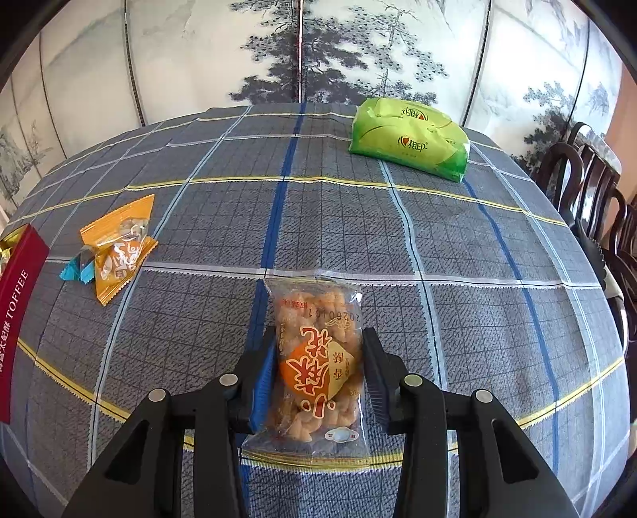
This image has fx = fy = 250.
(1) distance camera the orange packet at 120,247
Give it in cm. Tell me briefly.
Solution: Close to 13 cm.
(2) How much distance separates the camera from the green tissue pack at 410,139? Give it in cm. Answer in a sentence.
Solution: It's about 22 cm away.
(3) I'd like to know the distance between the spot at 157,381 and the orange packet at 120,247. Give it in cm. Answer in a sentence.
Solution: It's about 9 cm.
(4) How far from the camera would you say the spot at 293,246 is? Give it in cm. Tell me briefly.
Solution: Depth: 17 cm.
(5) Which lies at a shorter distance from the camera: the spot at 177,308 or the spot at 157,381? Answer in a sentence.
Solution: The spot at 157,381 is closest.
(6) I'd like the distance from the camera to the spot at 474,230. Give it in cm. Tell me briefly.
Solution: 19 cm from the camera.
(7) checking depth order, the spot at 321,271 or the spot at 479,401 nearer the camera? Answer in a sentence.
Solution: The spot at 479,401 is nearer the lens.
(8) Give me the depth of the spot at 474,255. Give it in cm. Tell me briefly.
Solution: Somewhere near 17 cm.
